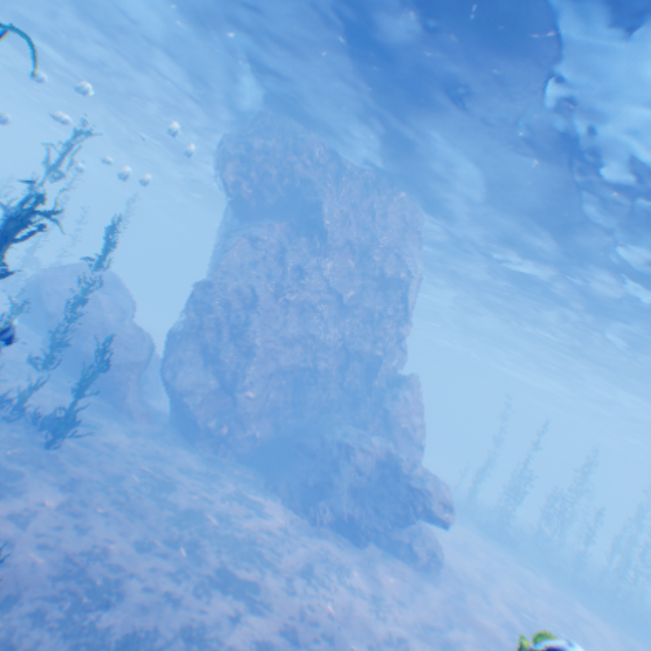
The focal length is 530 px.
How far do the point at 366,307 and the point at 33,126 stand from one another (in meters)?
55.6

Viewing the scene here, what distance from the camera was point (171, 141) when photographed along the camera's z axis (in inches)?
1350

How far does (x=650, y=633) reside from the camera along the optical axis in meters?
28.0

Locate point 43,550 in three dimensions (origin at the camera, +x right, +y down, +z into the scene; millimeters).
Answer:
(-4791, 3787, 9464)

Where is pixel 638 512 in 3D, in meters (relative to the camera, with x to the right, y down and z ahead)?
(19.53, 11.51, 33.87)

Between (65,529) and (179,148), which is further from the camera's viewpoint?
(179,148)

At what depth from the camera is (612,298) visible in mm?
22787

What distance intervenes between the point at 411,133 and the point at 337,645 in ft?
47.0

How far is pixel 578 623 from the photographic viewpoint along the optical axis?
22.5 metres

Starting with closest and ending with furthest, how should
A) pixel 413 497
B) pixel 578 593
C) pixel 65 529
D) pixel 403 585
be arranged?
pixel 65 529
pixel 403 585
pixel 413 497
pixel 578 593

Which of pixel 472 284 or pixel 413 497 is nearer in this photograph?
pixel 413 497

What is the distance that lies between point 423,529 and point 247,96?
1796 cm

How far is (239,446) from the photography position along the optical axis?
20030 mm

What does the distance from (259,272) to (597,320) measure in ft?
58.0

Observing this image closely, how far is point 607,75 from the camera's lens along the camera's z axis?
34.7ft

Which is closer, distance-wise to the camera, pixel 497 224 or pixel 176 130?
pixel 176 130

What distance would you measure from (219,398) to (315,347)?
4108 millimetres

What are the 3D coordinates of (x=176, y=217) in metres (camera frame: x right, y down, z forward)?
(-21.74, -15.97, 76.60)

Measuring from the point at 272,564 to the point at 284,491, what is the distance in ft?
18.1

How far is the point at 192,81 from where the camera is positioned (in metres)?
22.2

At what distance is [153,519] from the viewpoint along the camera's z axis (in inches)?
481

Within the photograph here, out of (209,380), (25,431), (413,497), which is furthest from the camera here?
(209,380)

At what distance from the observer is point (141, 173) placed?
5294cm
